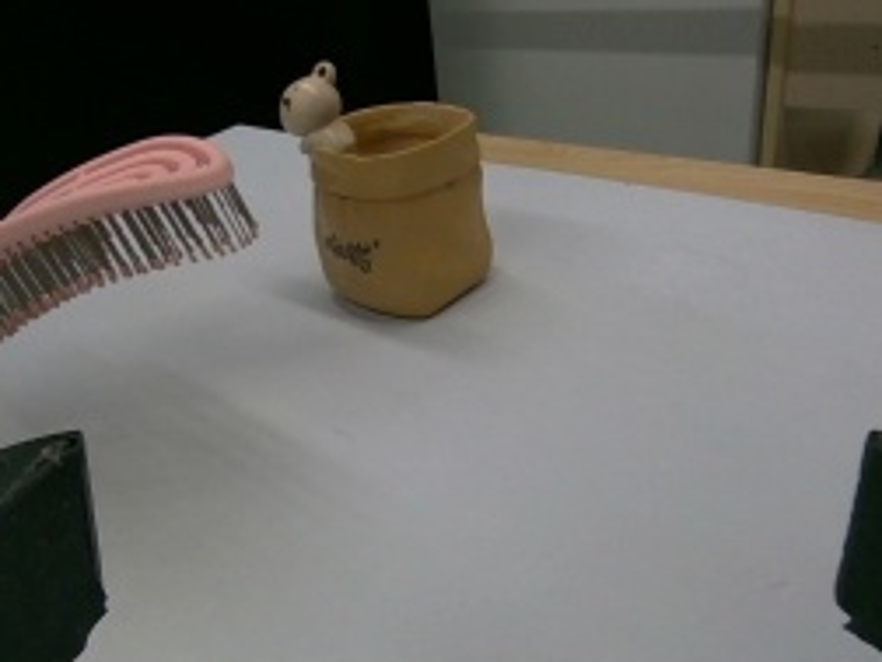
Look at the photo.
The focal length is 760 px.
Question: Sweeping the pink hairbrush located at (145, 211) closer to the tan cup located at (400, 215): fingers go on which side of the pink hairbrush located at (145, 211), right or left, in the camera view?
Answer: left

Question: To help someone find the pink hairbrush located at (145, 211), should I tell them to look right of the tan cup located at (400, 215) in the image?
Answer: no

